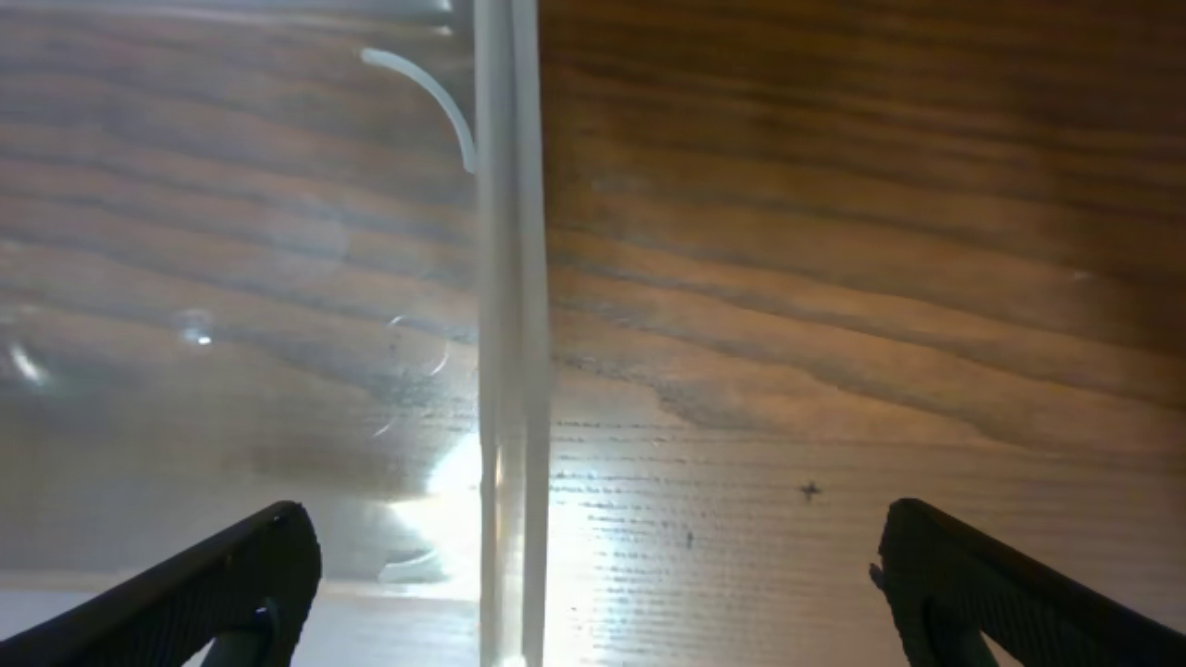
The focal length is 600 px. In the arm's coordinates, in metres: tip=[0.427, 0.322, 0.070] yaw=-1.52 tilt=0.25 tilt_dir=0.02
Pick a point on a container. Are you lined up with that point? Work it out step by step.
Container: at (273, 293)
Where the gripper would land: (586, 406)
Gap right in the image: about -0.086 m
Gap up in the image: about 0.031 m
Image right, in the arm's axes = (cos(yaw), sin(yaw)) = (cos(-1.52), sin(-1.52)) = (0.051, -0.999)
Image up, in the arm's axes = (-sin(yaw), cos(yaw)) = (0.999, 0.051)
Move = gap right * image right + gap up * image up = -0.086 * (0.051, -0.999) + 0.031 * (0.999, 0.051) = (0.027, 0.087) m
New position = tip + move = (0.427, 0.322) + (0.027, 0.087) = (0.454, 0.409) m
Distance to move = sqrt(0.027^2 + 0.087^2) = 0.091 m
Lined up (within 0.02 m)? 0.091 >= 0.02, so no
